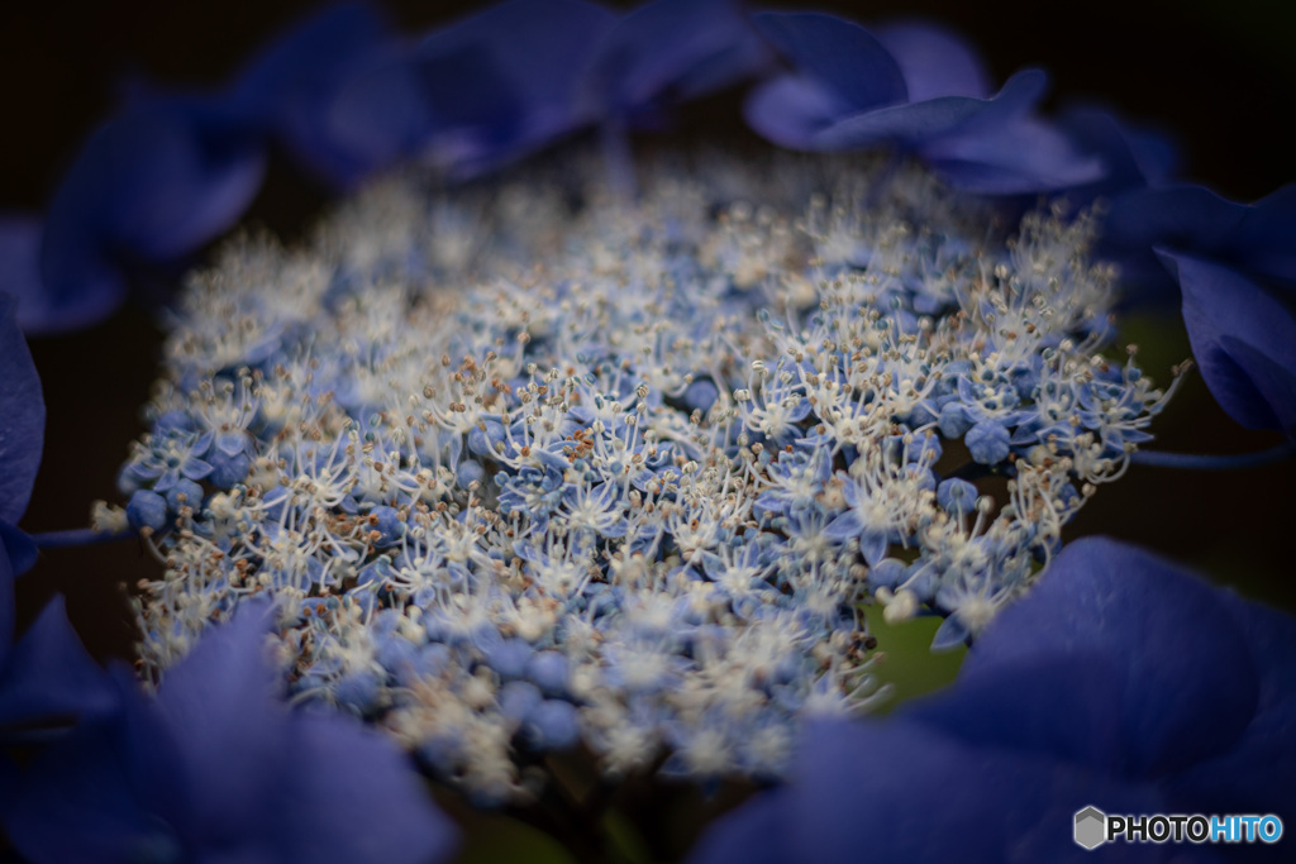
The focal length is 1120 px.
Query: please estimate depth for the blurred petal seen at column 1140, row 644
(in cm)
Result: Roughly 8.1 centimetres
